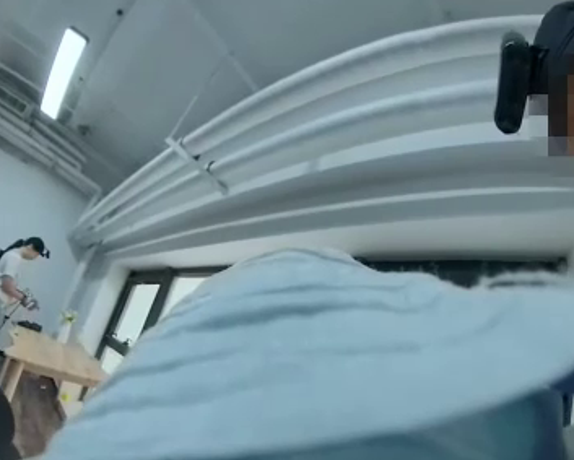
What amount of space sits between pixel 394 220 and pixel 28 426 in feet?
9.12

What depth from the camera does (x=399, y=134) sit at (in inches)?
36.03

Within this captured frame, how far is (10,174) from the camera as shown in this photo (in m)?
2.10

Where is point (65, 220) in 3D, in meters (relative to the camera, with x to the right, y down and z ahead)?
(-3.141, -0.326, 2.724)

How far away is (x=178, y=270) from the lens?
2093mm

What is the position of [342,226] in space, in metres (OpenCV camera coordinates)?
(0.236, -0.017, 1.097)

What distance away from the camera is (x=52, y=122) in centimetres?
235.3

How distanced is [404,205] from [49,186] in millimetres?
4149

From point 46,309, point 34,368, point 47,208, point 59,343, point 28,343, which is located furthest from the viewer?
point 47,208

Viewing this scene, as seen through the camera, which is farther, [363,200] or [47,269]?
[47,269]

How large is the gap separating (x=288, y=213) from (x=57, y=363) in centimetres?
168.8

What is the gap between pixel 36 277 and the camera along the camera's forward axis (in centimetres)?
217.6

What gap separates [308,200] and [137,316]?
2069 mm

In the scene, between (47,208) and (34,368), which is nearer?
(34,368)

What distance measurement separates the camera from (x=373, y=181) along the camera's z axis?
1163 millimetres

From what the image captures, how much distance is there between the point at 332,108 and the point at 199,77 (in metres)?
1.70

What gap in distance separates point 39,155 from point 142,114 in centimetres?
168.5

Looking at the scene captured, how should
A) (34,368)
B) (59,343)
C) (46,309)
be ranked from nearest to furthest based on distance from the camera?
(34,368) → (59,343) → (46,309)

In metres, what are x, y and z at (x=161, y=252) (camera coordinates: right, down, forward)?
(-1.001, 0.155, 1.819)

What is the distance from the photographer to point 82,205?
2993mm

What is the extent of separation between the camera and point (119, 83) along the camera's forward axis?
6.971 ft

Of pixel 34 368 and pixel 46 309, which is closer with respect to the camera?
pixel 34 368

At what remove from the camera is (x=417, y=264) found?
114.8 centimetres
